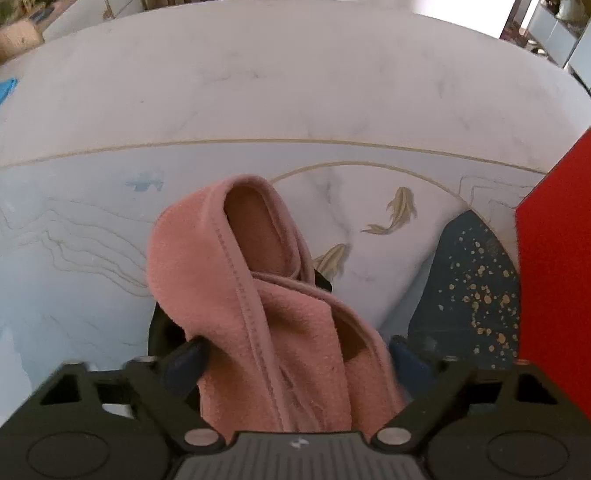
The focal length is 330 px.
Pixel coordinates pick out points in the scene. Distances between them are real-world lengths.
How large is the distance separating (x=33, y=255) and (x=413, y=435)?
283mm

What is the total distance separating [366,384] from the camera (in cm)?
13.1

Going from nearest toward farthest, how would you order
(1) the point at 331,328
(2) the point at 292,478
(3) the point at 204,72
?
(2) the point at 292,478
(1) the point at 331,328
(3) the point at 204,72

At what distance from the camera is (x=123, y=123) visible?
0.26m

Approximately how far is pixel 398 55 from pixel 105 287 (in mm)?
359

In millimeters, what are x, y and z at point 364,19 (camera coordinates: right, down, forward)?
(88, -289, 350)

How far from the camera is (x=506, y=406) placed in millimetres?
58

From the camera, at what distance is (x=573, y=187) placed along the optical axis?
0.14 m

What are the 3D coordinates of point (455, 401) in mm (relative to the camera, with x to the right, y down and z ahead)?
(41, 40, 69)

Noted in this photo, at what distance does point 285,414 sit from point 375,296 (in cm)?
10.0

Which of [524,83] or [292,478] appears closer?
[292,478]

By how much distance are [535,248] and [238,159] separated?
227 millimetres

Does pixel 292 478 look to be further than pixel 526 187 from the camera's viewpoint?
No

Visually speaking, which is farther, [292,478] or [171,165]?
[171,165]

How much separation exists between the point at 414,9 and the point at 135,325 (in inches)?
50.08

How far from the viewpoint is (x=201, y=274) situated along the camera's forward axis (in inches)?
5.76

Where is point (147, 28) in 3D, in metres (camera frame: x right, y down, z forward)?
(-0.204, -0.296, 0.350)

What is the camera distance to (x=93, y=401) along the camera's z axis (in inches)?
2.42

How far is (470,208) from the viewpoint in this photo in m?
0.23

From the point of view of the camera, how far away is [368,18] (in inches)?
13.87

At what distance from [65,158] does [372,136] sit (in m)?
0.28

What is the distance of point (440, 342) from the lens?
18.2 cm

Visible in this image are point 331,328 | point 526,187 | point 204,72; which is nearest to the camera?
point 331,328
